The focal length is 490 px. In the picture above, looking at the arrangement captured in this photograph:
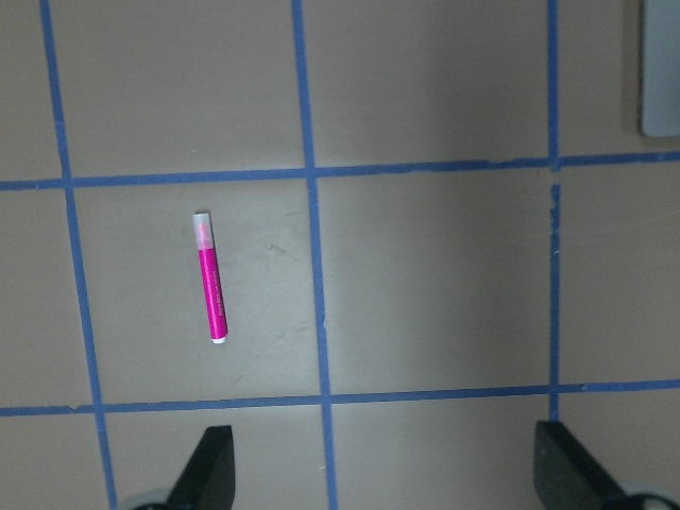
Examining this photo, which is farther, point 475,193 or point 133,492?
point 133,492

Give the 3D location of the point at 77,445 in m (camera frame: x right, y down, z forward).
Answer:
(-0.287, 0.204, 0.531)

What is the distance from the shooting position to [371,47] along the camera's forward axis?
466 mm

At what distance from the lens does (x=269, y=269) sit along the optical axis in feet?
1.64

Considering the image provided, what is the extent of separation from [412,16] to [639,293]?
35.9cm

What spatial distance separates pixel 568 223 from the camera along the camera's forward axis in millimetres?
494

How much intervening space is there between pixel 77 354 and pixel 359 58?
1.359 ft

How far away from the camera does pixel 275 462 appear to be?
0.53 meters

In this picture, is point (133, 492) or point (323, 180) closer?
point (323, 180)

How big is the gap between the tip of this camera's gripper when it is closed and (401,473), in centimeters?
42.0

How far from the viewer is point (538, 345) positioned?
51.5 centimetres

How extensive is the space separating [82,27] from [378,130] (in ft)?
0.97

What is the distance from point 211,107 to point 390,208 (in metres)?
0.20

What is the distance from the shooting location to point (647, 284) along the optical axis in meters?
0.50

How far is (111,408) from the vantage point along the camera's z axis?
0.52 m

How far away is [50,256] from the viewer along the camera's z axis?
49.6cm

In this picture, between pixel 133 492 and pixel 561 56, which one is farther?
pixel 133 492

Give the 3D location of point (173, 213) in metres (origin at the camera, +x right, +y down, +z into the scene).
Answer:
(-0.168, -0.044, 0.490)

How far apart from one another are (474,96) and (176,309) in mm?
364

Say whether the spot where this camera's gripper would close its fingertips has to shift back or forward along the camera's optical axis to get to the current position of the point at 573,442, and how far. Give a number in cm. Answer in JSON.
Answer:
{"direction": "back", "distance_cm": 3.1}

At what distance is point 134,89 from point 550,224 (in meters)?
0.43

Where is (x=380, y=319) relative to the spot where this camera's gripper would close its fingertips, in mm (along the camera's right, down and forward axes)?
(27, 7, 349)

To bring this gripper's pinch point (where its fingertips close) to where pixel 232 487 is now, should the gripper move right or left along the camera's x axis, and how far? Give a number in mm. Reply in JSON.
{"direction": "left", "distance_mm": 45}

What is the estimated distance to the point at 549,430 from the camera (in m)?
0.14

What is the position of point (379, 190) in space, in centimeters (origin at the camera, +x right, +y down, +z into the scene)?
(3.7, -6.6, 48.8)
